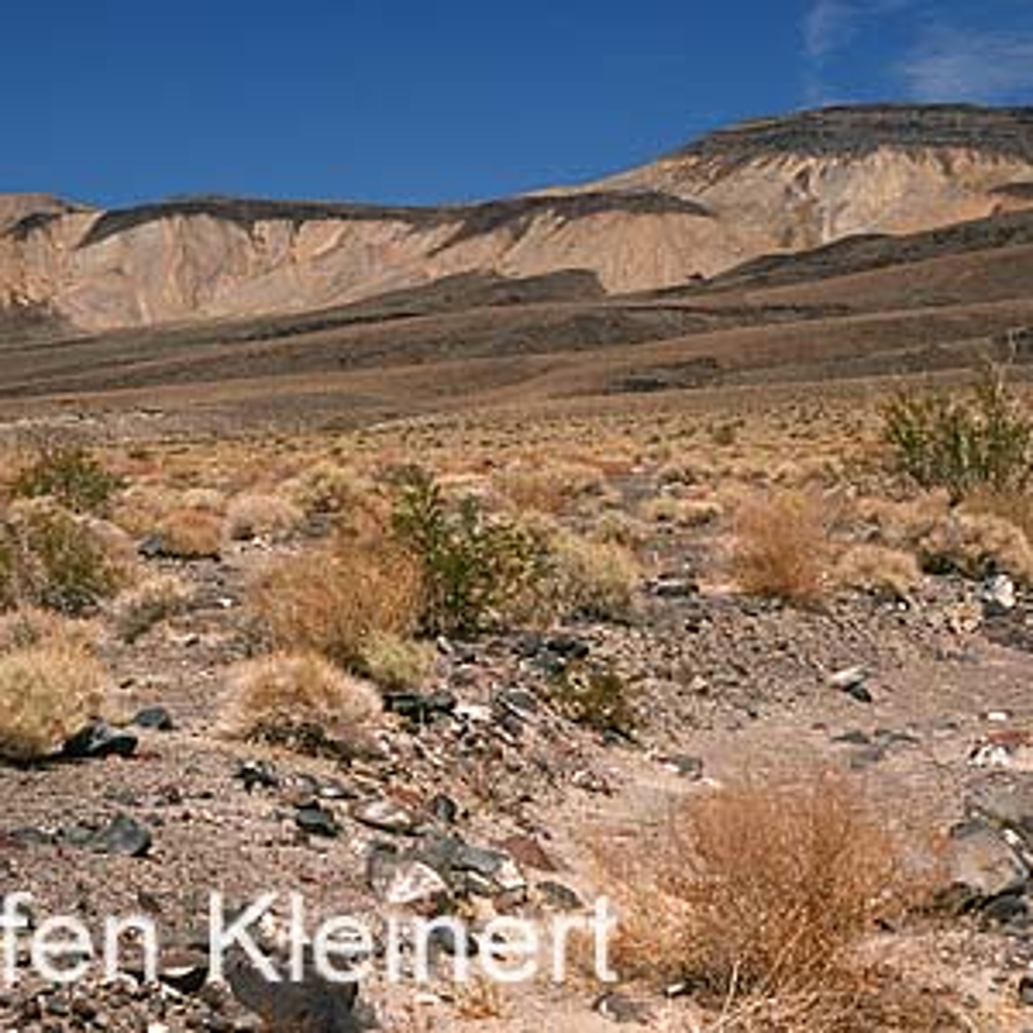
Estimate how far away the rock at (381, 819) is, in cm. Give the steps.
Opposite edges: (355, 808), (417, 825)
Physical size ≈ 32.1 cm
Apparent size = √((417 - 355)² + (825 - 808)²) = 64 px
Focal length ≈ 1650 px
Depth = focal length · physical size / apparent size = 1650 · 32.1 / 64 = 827.6 cm
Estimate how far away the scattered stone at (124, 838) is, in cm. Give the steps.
Opposite edges: (90, 840), (153, 840)
Physical size ≈ 27.0 cm
Apparent size = 153 - 90 = 63 px
Depth = focal length · physical size / apparent size = 1650 · 27.0 / 63 = 707.1 cm
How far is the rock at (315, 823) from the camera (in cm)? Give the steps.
Opposite edges: (293, 816), (341, 827)
Physical size ≈ 23.5 cm
Apparent size = √((341 - 293)² + (827 - 816)²) = 49 px
Depth = focal length · physical size / apparent size = 1650 · 23.5 / 49 = 791.3 cm
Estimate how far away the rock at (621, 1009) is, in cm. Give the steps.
Opposite edges: (597, 997), (650, 1020)
Physical size ≈ 21.8 cm
Apparent size = √((650 - 597)² + (1020 - 997)²) = 58 px
Depth = focal length · physical size / apparent size = 1650 · 21.8 / 58 = 620.2 cm
